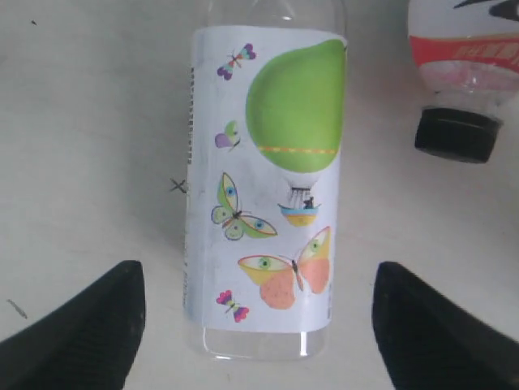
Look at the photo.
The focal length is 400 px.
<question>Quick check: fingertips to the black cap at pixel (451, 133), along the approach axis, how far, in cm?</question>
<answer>about 6 cm</answer>
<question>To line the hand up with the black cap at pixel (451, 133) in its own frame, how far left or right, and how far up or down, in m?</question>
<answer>right 0.08 m / up 0.03 m</answer>
